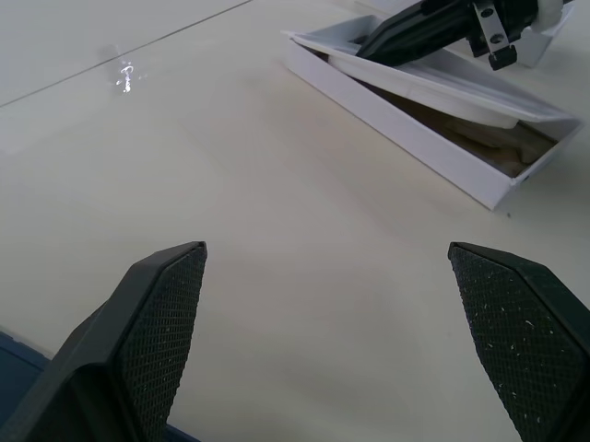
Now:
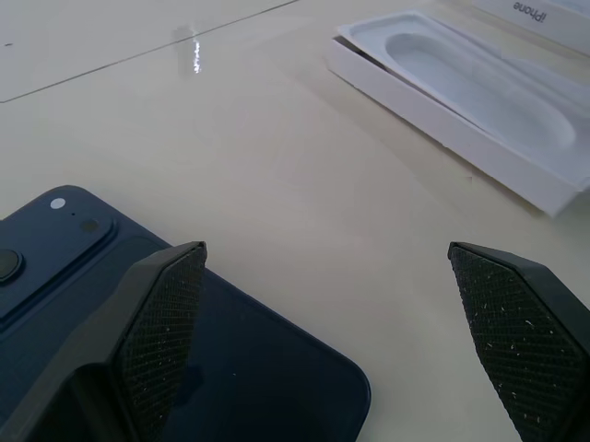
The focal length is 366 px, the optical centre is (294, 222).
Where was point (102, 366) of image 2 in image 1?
on the gripper
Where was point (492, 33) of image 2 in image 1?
hidden
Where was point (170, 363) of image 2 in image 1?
on the gripper
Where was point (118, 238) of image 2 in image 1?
moved
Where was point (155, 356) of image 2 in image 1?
on the gripper
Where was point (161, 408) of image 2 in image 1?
on the gripper
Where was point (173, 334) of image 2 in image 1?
on the gripper
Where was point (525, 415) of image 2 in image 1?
on the gripper
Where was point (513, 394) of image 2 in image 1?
on the gripper
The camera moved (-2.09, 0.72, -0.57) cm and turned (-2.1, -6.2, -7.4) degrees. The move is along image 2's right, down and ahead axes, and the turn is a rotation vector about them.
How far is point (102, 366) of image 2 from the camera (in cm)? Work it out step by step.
In image 1: it moves with the camera, so can't triangulate
Estimated depth ~ 5.4 cm
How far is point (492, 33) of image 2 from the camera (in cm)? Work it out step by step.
In image 1: hidden, so can't triangulate
Estimated depth ~ 35.0 cm
